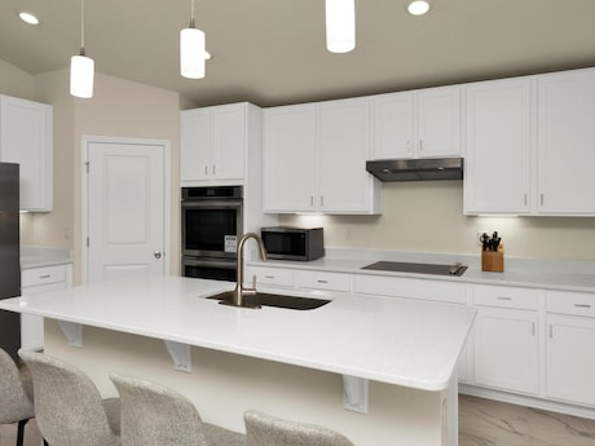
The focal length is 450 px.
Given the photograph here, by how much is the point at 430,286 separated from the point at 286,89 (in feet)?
7.27

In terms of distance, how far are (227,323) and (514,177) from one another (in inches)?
102

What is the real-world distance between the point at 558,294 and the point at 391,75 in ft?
6.78

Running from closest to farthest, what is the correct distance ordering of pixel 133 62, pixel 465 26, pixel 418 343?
pixel 418 343 < pixel 465 26 < pixel 133 62

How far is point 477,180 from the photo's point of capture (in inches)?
137

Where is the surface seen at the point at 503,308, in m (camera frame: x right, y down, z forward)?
(1.44, 0.60, 3.16)

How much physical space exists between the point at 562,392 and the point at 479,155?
1.75 metres

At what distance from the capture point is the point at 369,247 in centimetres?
422

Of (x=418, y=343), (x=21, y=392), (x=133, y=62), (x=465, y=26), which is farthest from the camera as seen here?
(x=133, y=62)

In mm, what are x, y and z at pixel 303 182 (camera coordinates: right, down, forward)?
(50, -368, 4155)

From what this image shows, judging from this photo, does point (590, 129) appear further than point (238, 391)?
Yes

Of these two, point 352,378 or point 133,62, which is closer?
point 352,378

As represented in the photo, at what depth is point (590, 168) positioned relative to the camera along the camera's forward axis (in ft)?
10.4

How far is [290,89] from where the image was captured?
4.23m

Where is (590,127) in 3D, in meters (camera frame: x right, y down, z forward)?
(2.00, -0.65, 3.16)

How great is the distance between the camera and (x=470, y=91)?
11.5ft

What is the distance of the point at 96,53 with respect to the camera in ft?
13.1

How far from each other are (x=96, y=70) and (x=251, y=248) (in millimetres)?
2264

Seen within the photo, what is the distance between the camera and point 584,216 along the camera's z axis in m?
3.25

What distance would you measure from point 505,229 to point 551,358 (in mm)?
1079

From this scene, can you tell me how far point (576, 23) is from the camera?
288cm

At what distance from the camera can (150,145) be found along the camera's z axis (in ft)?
14.7

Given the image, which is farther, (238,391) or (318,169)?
(318,169)
